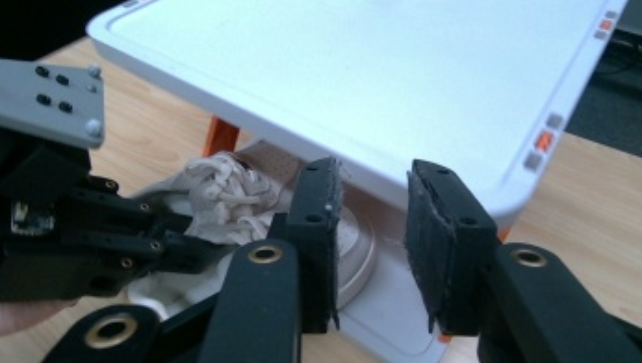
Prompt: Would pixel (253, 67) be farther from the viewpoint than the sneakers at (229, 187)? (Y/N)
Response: N

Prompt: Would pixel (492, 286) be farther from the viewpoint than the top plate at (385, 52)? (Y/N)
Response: N

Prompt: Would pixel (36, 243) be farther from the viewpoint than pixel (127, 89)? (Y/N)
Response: N

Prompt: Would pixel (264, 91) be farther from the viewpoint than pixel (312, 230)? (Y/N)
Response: Y

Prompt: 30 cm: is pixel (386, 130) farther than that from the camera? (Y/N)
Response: N

